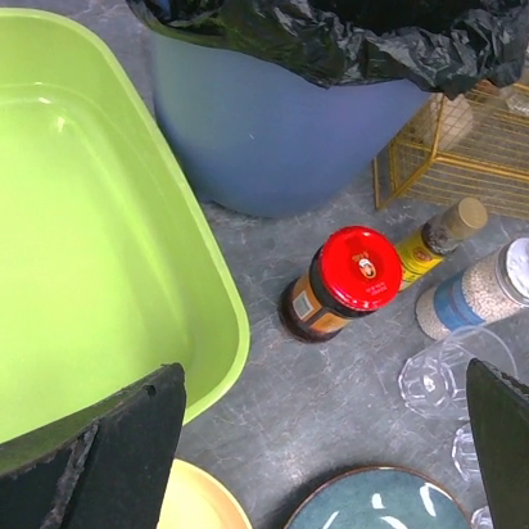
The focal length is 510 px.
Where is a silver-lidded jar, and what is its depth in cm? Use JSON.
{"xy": [516, 279], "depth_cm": 40.6}
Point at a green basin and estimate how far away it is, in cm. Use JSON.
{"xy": [71, 272], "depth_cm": 42.7}
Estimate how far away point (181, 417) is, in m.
0.148
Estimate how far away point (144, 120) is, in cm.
40.2
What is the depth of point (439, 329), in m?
0.515
